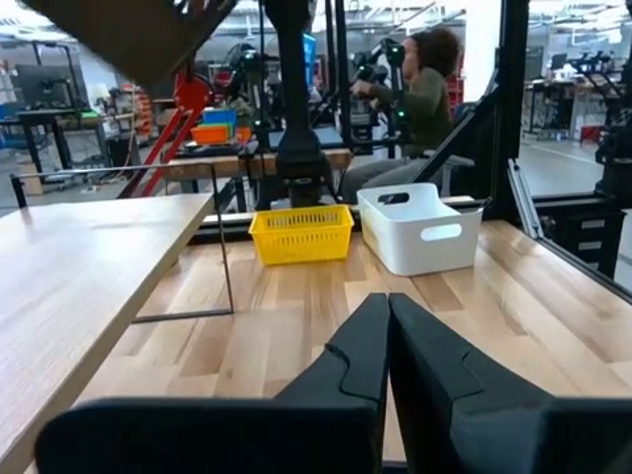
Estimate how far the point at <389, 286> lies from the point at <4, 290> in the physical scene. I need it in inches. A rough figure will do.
16 inches
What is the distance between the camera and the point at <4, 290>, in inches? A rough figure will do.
11 inches
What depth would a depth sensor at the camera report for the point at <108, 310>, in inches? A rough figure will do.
10 inches
